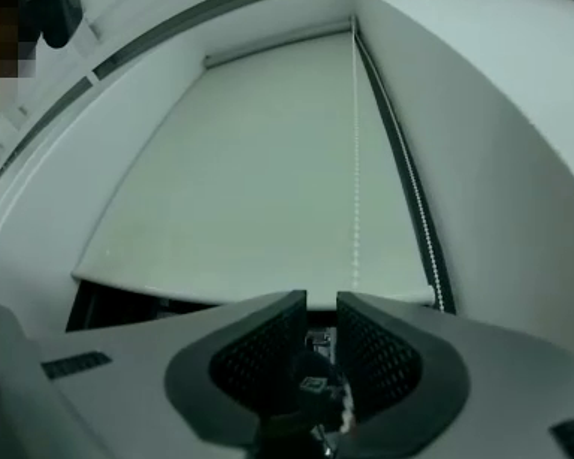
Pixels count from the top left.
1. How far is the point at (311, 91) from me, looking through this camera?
About 55.1 centimeters.
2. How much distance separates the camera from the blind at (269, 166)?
About 45.6 centimeters.
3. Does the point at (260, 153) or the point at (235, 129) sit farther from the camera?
The point at (235, 129).
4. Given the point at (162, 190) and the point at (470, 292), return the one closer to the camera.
The point at (470, 292).
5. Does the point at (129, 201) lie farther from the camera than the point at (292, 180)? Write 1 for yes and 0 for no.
1
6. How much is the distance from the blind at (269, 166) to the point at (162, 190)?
About 29.4 centimeters.
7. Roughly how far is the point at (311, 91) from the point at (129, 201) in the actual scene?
About 59.5 centimeters.
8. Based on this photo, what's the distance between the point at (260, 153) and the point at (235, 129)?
About 15.2 centimeters.
